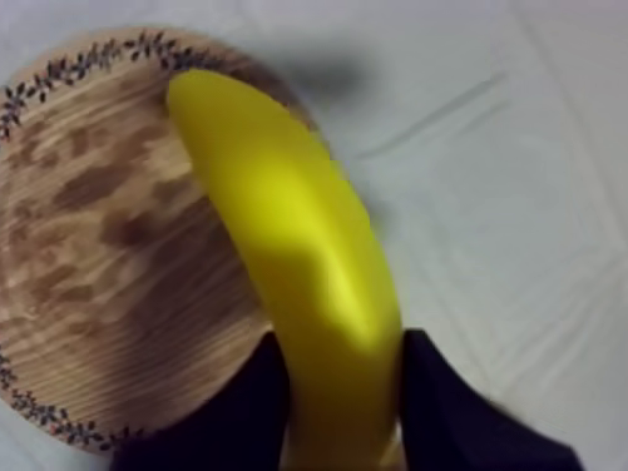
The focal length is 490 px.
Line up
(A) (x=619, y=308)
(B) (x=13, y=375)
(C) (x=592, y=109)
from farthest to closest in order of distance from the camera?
1. (A) (x=619, y=308)
2. (C) (x=592, y=109)
3. (B) (x=13, y=375)

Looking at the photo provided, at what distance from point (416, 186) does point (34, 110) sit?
0.933 ft

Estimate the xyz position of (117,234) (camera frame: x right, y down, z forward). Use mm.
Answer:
(-134, -1, 314)

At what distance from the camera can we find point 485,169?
36.7cm

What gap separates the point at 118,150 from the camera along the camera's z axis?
310mm

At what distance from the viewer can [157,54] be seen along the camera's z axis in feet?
1.004

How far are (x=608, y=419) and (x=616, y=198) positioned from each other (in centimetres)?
23.1

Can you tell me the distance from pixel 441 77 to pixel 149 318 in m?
0.280

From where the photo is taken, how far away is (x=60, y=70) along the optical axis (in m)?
0.293

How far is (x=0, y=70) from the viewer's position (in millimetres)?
288

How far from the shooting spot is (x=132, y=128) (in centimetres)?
31.1

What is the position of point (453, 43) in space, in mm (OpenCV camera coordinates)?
(108, -154, 355)

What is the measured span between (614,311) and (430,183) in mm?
237

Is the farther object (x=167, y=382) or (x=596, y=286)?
(x=596, y=286)

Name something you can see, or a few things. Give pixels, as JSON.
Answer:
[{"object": "banana", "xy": [305, 251]}]

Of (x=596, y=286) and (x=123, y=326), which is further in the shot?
(x=596, y=286)

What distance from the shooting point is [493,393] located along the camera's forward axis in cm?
38.2

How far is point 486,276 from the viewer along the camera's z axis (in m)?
0.373
